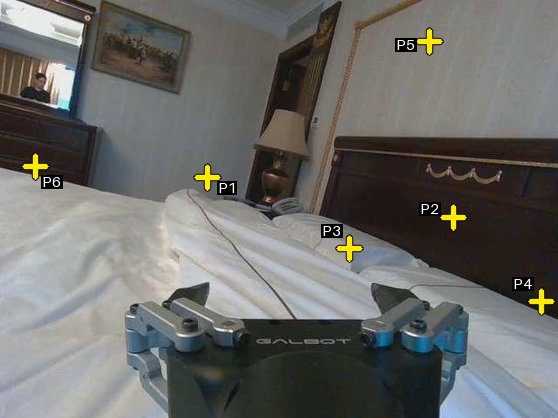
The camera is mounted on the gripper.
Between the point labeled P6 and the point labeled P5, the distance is 9.4 feet.
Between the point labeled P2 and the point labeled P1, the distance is 9.0 feet.
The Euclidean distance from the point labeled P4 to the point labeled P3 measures 2.0 feet.
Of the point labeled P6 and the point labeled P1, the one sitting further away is the point labeled P1.
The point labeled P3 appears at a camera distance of 4.3 feet.
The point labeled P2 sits 4.3 feet from the camera.
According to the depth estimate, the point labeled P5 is 5.4 feet from the camera.
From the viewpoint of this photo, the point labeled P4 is 3.3 feet away.
